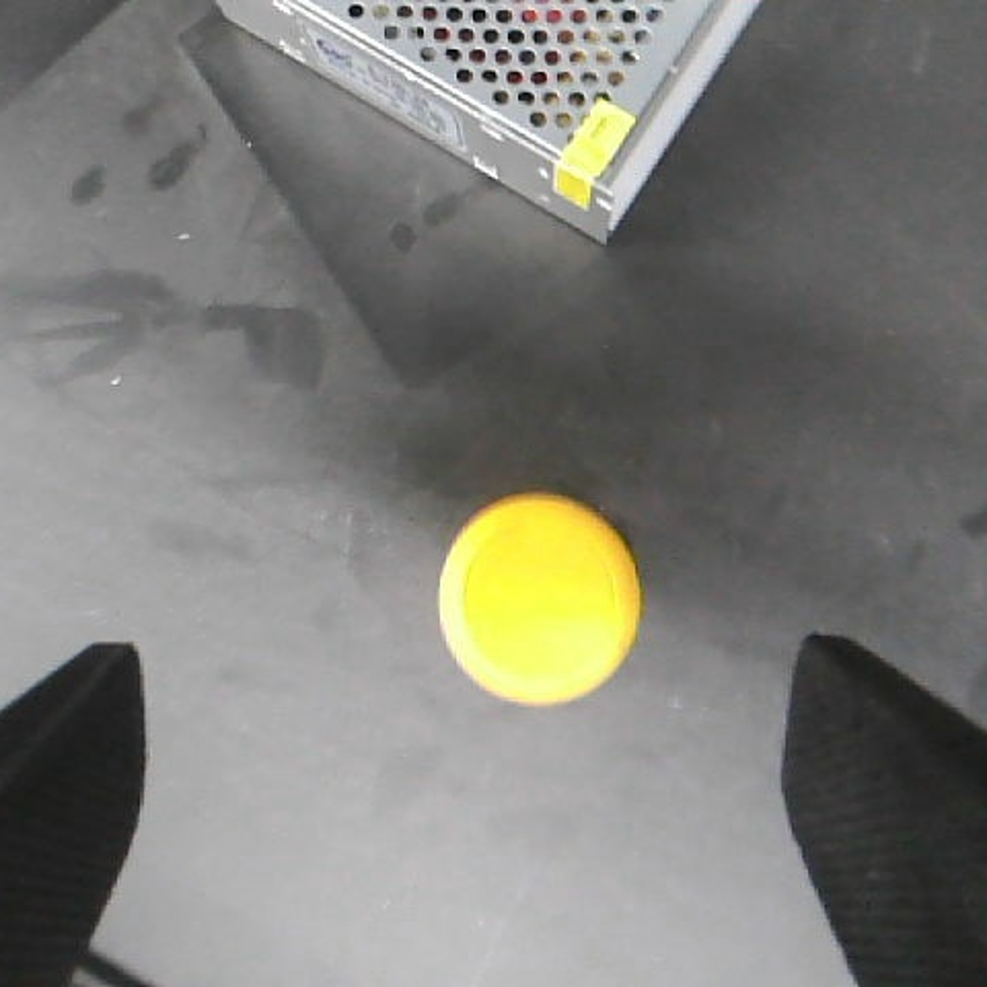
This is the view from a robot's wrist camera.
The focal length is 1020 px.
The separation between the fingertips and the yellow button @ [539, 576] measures 0.079 m.
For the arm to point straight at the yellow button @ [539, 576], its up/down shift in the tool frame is 0.021 m down.
